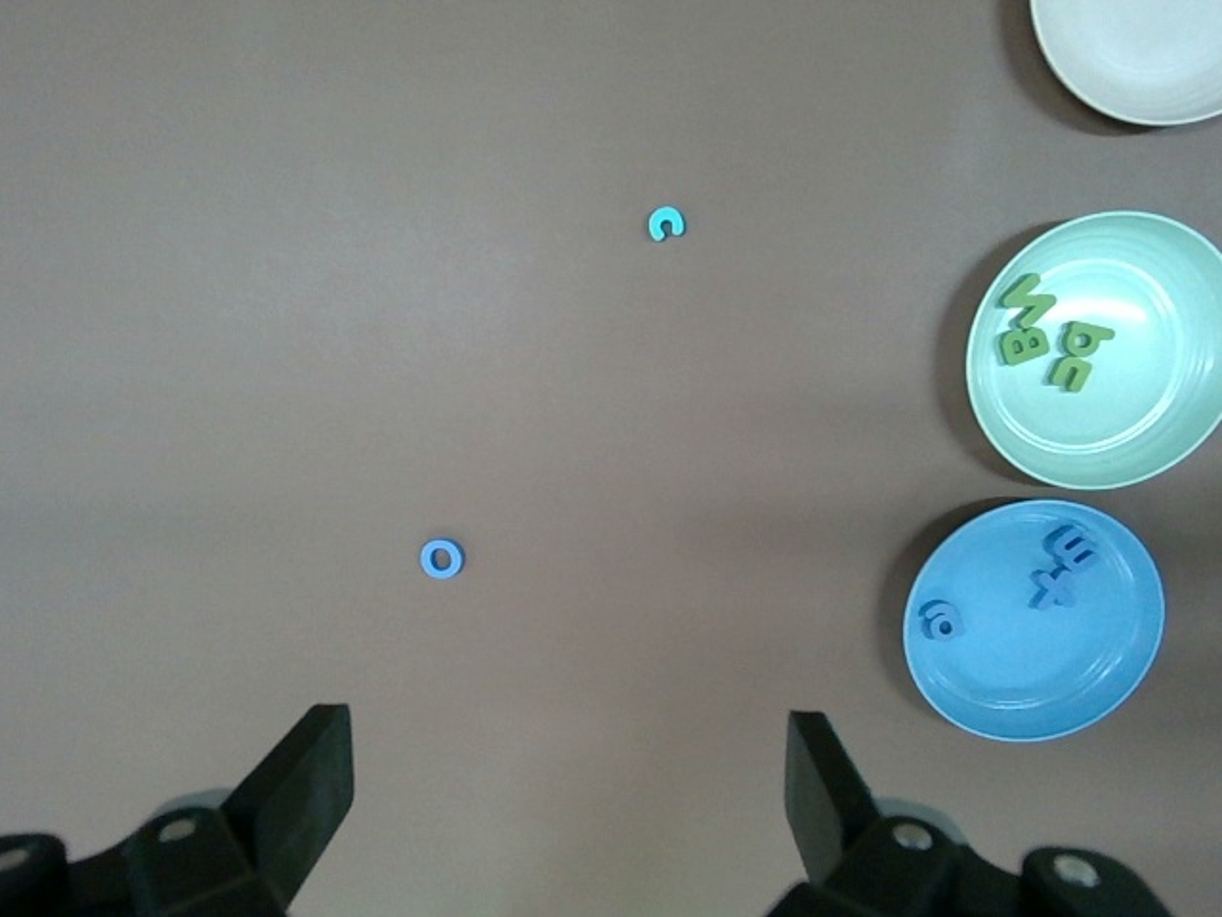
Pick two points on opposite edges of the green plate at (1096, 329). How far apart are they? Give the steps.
Real size ≈ 19.6 cm
Opposite edges: (1094, 214), (1094, 488)
Size in pixels = 488 − 214 = 274 px
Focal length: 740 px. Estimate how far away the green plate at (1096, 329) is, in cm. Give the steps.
Distance from the camera = focal length × real size ÷ size in pixels = 740 × 19.6 ÷ 274 = 52.9 cm
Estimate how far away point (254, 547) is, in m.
0.597
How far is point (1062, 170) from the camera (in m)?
0.528
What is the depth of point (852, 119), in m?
0.526
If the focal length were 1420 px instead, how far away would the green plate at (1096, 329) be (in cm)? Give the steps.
Distance from the camera = focal length × real size ÷ size in pixels = 1420 × 19.6 ÷ 274 = 101.6 cm
